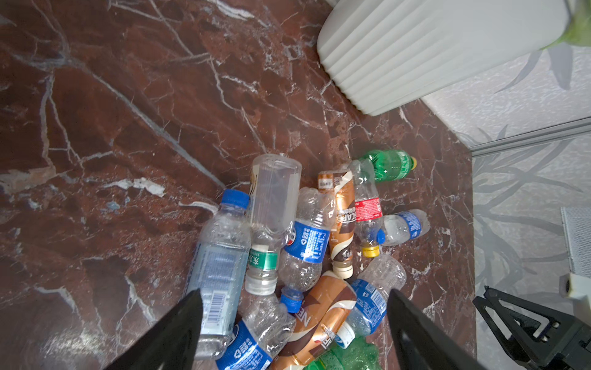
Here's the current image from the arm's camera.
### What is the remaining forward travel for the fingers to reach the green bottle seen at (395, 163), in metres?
0.309

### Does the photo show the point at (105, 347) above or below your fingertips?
below

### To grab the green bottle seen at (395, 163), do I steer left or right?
right

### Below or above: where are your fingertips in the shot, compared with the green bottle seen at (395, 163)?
below

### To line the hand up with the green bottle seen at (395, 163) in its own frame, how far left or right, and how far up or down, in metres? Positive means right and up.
[0.198, -0.058]

